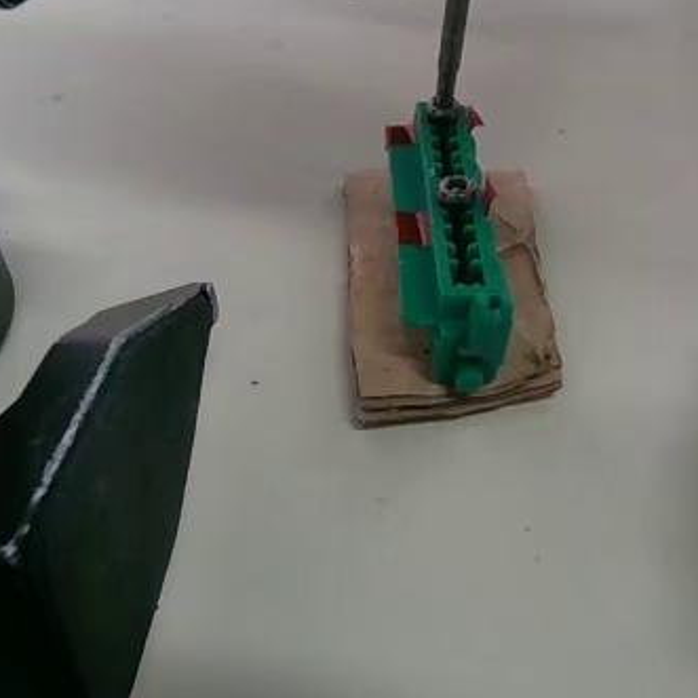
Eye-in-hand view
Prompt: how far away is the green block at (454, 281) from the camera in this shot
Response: 10 centimetres

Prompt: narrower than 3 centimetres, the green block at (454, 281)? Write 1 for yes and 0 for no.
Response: 1

